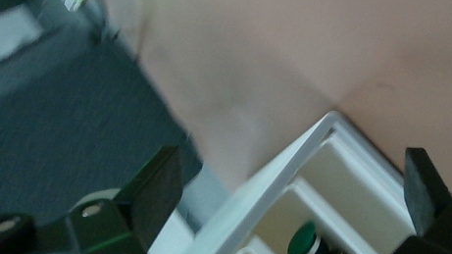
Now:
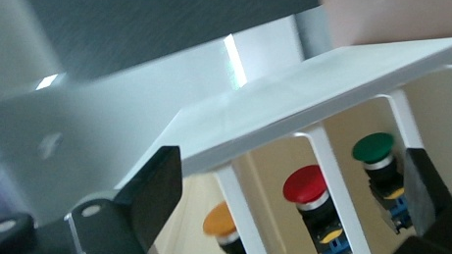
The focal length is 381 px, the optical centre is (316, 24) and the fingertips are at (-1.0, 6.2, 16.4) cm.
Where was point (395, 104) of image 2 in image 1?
[299, 188]
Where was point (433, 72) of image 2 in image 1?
[314, 153]
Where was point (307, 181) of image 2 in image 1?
out of view
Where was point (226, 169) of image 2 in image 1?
out of view
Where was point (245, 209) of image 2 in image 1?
out of view
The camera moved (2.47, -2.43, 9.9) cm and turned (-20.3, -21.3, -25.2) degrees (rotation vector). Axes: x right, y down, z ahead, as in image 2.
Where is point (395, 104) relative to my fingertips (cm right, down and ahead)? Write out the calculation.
Same point in image 1: (299, 188)
Lens distortion: small
Without the rotation = (299, 188) rotated by (20.3, 21.3, 25.2) degrees = (400, 58)
Disparity in y = 58 - 104 = -46 px
Pixels from centre = 58 - 24 = 34 px
Depth = (focal length * move down - pixels from centre * move ahead) / disparity = (381 * (-2.43) - 34 * 9.9) / (-46) = (-925.83 - 336.6) / (-46) = -1262.43 / (-46) = 27.4 cm
Right of the camera = (x - centre x) * depth / focal length = (395 - 316) * 27.4 / 381 = 5.7 cm
Down from the camera = (y - centre y) * depth / focal length = (104 - 24) * 27.4 / 381 = 5.8 cm
From the fingertips = (right, down, depth) - fingertips = (5.7, 5.8, 27.4) - (-1.0, 6.2, 16.4) = (6.7, -0.4, 11.0) cm
Would the fingertips close on that exact spot? no
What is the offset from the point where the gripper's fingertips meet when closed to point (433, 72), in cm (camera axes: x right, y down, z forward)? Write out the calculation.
Same point in image 1: (314, 153)
Lens distortion: small
Without the rotation = (314, 153) rotated by (20.3, 21.3, 25.2) degrees = (428, 37)
Disparity in y = 37 - 72 = -35 px
Pixels from centre = 37 - 24 = 13 px
Depth = (focal length * move down - pixels from centre * move ahead) / disparity = (381 * (-2.43) - 13 * 9.9) / (-35) = (-925.83 - 128.7) / (-35) = -1054.53 / (-35) = 30.1 cm
Right of the camera = (x - centre x) * depth / focal length = (433 - 316) * 30.1 / 381 = 9.2 cm
Down from the camera = (y - centre y) * depth / focal length = (72 - 24) * 30.1 / 381 = 3.8 cm
From the fingertips = (right, down, depth) - fingertips = (9.2, 3.8, 30.1) - (-1.0, 6.2, 16.4) = (10.2, -2.4, 13.7) cm
Would the fingertips close on that exact spot? no
